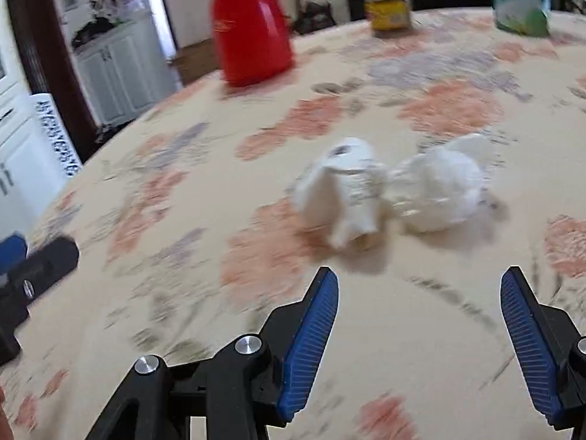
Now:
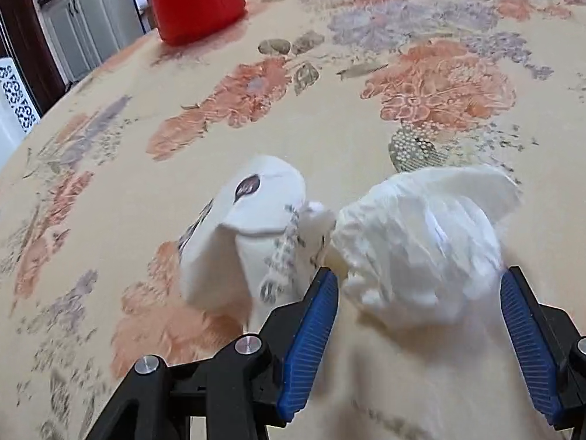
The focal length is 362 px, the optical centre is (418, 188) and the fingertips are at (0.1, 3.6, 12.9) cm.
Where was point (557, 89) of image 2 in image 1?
[535, 107]
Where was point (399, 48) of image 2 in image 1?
[422, 87]
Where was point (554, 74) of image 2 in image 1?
[534, 98]
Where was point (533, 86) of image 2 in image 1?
[517, 107]
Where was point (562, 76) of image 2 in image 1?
[540, 99]
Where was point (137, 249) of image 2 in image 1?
[240, 211]
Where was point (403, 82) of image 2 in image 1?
[426, 109]
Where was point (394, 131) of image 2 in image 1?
[421, 138]
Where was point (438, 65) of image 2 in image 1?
[450, 97]
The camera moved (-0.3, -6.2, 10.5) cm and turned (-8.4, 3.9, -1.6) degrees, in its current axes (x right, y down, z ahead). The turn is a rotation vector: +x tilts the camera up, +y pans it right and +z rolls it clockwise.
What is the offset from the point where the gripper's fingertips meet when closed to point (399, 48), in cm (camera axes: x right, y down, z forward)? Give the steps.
Same point in image 1: (422, 87)
Lens distortion: too large to triangulate
Depth by eye ≈ 31.4 cm
Right of the camera ≈ -1.7 cm
Down from the camera ≈ -12.8 cm
From the fingertips = (right, down, depth) - fingertips = (-1.7, -12.8, 31.4) - (0.1, 3.6, 12.9) = (-1.8, -16.4, 18.5) cm
Between the fingers? no
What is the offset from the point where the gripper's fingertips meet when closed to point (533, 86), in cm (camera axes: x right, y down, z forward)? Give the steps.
Same point in image 1: (517, 107)
Lens distortion: small
Without the rotation = (517, 107) rotated by (8.4, -3.9, 1.6) degrees = (498, 53)
Parallax in x = 498 - 533 = -35 px
Pixels from centre = 498 - 418 = 80 px
Depth = (focal length · move right - pixels from centre · move ahead) / parallax = (362 · (-0.3) - 80 · 10.5) / (-35) = (-108.6 - 840) / (-35) = -948.6 / (-35) = 27.1 cm
Right of the camera ≈ 9.1 cm
Down from the camera ≈ -8.1 cm
From the fingertips = (right, down, depth) - fingertips = (9.1, -8.1, 27.1) - (0.1, 3.6, 12.9) = (9.0, -11.7, 14.2) cm
Between the fingers? no
